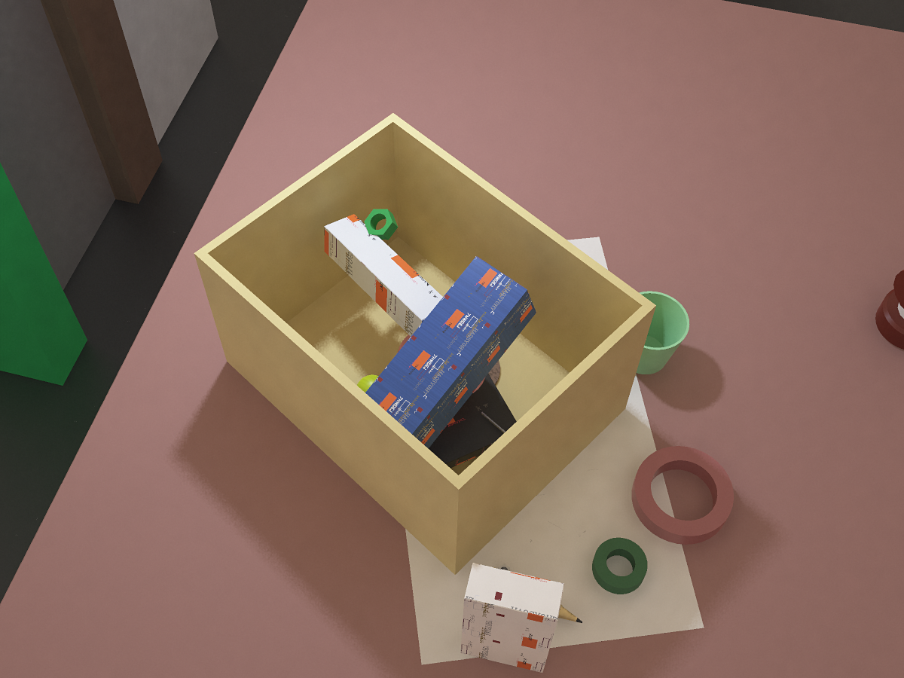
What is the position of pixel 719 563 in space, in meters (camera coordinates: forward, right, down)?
(1.209, 0.301, 0.253)

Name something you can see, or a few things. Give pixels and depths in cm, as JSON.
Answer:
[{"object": "nut", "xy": [376, 218], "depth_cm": 127.0}]

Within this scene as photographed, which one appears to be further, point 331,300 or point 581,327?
point 331,300

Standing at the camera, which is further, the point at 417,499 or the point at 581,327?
the point at 581,327

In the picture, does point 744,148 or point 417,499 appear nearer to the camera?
point 417,499

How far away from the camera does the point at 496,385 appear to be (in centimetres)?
133.0

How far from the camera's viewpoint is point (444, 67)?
1.645 meters

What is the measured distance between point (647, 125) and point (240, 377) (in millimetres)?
706

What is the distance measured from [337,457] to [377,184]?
34.4cm

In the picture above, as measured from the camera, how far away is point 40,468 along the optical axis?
229.5cm

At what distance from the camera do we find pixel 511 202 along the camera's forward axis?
3.968 ft

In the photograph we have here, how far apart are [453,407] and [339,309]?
30.1 centimetres

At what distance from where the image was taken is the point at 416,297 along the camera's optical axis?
1188mm

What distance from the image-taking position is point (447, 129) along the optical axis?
1.572m

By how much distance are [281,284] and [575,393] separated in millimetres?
412

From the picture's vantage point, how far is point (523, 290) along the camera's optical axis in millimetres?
1132

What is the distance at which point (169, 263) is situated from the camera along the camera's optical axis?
2.603 meters

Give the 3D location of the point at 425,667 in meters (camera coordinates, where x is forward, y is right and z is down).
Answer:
(1.140, -0.028, 0.349)
